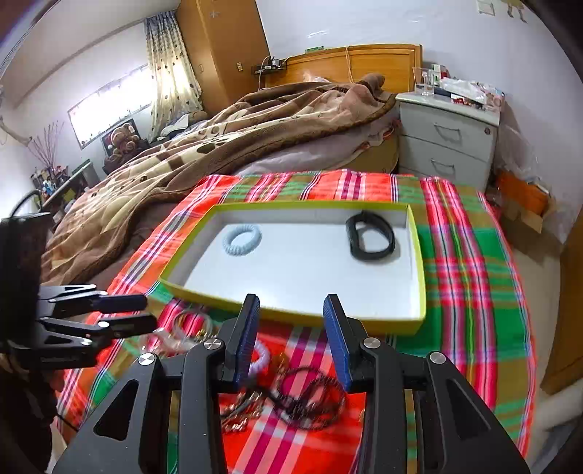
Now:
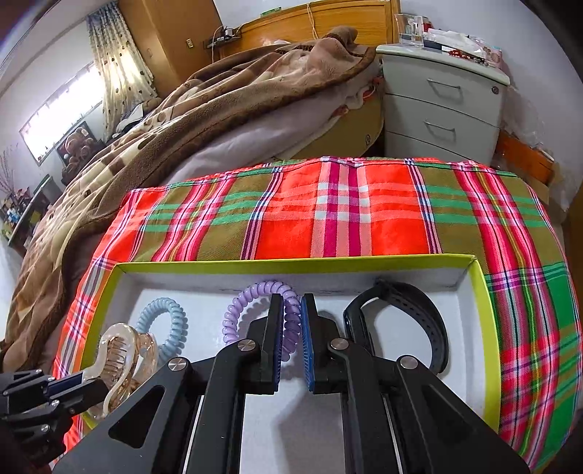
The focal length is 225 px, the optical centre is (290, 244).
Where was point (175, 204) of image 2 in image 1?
[249, 185]
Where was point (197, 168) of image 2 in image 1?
[256, 171]
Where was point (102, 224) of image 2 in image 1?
[174, 197]
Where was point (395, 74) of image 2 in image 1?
[409, 119]
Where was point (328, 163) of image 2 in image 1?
[346, 172]
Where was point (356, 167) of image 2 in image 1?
[361, 175]
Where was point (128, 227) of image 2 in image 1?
[210, 195]
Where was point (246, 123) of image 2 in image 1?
[293, 147]
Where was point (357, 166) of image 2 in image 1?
[362, 175]
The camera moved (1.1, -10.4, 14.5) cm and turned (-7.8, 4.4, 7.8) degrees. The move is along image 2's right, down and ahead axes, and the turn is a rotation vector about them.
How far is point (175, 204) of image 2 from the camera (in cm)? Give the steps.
Match in image 1: (249, 185)
Lens distortion: too large to triangulate
Estimated depth ≈ 23.8 cm
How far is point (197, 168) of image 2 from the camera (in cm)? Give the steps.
Match in image 1: (256, 171)
Lens distortion: too large to triangulate
Estimated depth ≈ 37.7 cm
